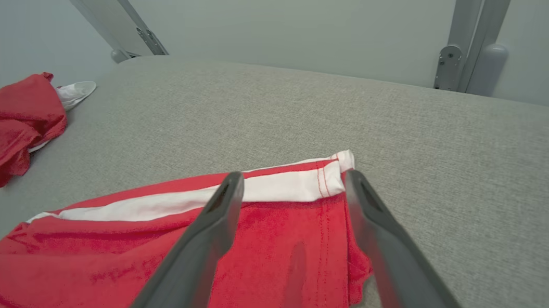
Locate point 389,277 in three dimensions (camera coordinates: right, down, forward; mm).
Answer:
(30, 32, 65)

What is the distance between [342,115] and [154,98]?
0.884 ft

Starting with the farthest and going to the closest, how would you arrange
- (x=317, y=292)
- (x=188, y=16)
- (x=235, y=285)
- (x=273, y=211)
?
(x=188, y=16), (x=273, y=211), (x=235, y=285), (x=317, y=292)

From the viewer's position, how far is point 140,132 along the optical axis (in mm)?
329

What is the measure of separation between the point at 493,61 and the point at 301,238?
19.18 inches

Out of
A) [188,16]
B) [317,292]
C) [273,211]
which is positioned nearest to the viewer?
[317,292]

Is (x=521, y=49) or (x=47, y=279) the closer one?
(x=47, y=279)

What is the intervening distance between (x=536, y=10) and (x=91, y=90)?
2.384 feet

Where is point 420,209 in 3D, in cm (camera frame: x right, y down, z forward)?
(10.2, 3.9, 17.5)

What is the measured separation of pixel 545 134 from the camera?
0.187 meters

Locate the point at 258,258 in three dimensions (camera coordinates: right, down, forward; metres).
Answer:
(-0.011, 0.072, 0.176)

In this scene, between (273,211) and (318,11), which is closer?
(273,211)

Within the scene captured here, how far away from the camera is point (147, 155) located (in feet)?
0.975

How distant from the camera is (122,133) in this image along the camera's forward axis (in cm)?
34.1

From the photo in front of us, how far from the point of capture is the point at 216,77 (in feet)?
1.195

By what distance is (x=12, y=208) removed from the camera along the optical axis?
33.6 cm

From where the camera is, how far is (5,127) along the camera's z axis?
36.8 cm

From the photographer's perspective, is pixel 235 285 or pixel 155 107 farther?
pixel 155 107

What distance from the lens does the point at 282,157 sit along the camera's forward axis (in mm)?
236

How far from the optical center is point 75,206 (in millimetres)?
279

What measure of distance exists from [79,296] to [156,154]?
0.487ft

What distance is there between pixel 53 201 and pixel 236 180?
0.327m

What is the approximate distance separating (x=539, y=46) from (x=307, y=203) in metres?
0.474
